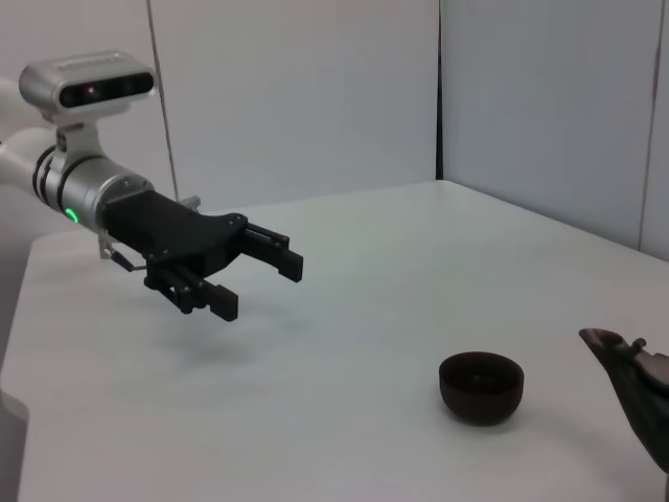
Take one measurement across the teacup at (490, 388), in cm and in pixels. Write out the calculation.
Actual size: about 4.9 cm
Opposite edges: (440, 388), (523, 388)
Apparent size = 523 - 440 = 83 px
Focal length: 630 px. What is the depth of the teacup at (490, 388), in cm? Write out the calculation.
Distance = focal length * actual size / apparent size = 630 * 4.9 / 83 = 37.2 cm
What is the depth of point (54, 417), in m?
0.426
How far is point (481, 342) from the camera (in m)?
0.495
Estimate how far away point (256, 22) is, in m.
0.833
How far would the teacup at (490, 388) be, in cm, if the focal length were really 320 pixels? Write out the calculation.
Distance = focal length * actual size / apparent size = 320 * 4.9 / 83 = 18.9 cm
